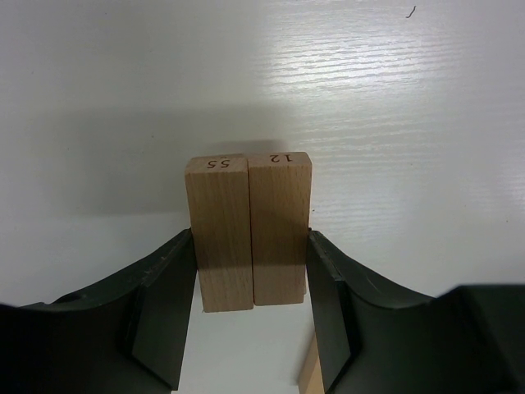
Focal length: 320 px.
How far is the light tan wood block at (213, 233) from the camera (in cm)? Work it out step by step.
True size ≈ 2.4 cm
Edge pixels: (193, 235), (249, 231)
Size in the image = √((249 - 193)² + (235 - 231)²) = 56 px
Distance = focal length · true size / size in the image = 320 · 2.4 / 56 = 13.7 cm
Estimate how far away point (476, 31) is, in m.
0.141
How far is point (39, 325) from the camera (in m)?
0.046
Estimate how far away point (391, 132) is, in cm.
15.7
